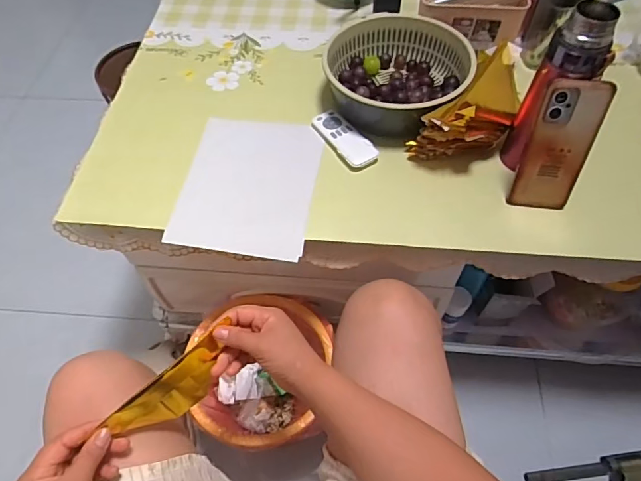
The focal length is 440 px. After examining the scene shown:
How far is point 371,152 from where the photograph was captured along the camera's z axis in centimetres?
66.9

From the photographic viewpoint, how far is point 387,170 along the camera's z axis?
665 mm

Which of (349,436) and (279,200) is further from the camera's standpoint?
(279,200)

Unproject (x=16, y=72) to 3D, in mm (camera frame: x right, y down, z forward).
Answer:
(-1208, -661, 1777)

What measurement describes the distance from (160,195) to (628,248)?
802mm

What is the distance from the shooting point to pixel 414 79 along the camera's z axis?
0.75m

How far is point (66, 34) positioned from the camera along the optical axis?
1.89 metres

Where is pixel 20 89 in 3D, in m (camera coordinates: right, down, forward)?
(-1.178, -0.589, 1.752)

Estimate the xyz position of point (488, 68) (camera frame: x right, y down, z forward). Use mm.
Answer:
(230, -234, 628)

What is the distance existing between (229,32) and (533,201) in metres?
0.64

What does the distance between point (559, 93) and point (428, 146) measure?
0.573ft

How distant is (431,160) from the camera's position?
669 mm

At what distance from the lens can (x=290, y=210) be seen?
2.061 feet

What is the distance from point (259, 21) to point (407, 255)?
581 millimetres

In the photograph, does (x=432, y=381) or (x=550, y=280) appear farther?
(x=550, y=280)

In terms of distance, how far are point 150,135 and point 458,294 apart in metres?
0.61

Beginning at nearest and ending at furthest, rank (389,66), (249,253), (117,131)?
1. (249,253)
2. (117,131)
3. (389,66)

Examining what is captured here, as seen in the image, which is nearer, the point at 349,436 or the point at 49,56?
the point at 349,436

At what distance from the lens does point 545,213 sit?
596 millimetres

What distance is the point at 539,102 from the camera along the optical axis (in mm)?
553

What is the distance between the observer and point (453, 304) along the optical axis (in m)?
0.83

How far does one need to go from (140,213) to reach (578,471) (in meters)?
0.86

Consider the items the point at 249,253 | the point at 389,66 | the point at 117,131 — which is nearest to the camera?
the point at 249,253
